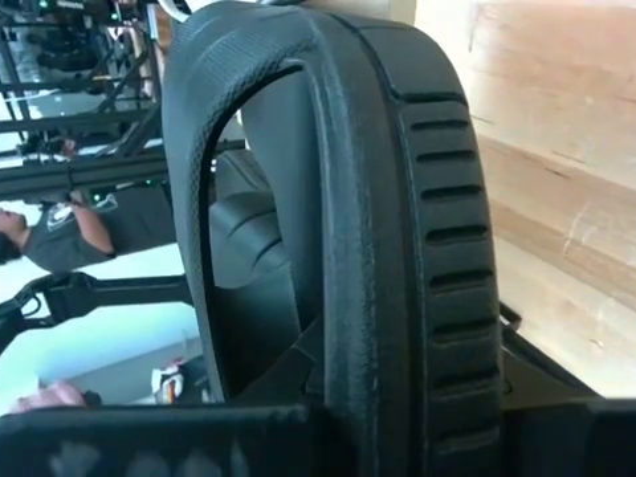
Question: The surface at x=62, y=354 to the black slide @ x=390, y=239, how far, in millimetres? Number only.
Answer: 4948

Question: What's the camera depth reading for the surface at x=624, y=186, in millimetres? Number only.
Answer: 239

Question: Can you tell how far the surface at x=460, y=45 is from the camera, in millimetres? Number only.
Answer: 326

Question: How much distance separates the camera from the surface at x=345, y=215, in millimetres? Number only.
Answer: 61

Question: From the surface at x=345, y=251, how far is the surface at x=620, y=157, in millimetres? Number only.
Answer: 252

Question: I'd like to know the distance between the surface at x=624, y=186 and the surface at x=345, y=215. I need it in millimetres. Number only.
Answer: 252

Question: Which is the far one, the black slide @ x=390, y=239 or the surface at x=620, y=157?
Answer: surface at x=620, y=157

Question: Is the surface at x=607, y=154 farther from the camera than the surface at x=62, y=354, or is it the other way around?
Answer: surface at x=62, y=354

